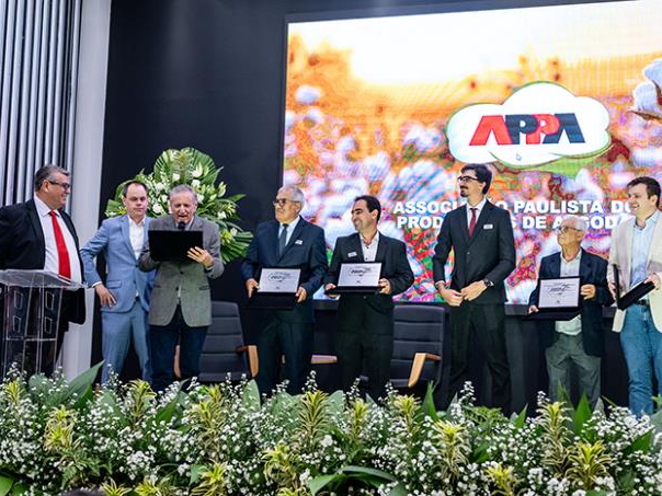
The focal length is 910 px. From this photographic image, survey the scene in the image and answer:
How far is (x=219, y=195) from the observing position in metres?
6.65

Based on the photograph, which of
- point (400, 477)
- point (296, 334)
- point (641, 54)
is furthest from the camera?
point (641, 54)

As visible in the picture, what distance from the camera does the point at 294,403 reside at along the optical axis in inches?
89.4

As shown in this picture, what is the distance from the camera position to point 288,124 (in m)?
7.18

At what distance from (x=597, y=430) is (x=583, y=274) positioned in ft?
11.9

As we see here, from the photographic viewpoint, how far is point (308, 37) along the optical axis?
723 cm

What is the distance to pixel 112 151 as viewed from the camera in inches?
306

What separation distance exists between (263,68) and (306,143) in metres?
0.84

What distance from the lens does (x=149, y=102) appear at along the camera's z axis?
306 inches

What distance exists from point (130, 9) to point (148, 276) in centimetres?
302

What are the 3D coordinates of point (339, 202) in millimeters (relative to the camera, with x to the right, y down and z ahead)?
(63, -351, 6961)

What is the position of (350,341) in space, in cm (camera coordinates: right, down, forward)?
(11, 55, 536)

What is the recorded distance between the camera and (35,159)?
717 centimetres

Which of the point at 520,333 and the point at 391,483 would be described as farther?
the point at 520,333

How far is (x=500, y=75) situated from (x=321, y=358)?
2.48 metres

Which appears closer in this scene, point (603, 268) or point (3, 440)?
point (3, 440)

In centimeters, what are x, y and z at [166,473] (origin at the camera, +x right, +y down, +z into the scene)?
(-40, 55, 224)

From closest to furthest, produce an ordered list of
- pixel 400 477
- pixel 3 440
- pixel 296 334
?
pixel 400 477
pixel 3 440
pixel 296 334

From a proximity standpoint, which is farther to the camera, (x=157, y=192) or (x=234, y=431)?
(x=157, y=192)

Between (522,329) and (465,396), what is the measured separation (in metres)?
4.52

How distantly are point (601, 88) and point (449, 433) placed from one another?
509 cm

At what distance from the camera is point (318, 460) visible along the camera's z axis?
2.08 metres

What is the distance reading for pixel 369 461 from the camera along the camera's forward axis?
2130 mm
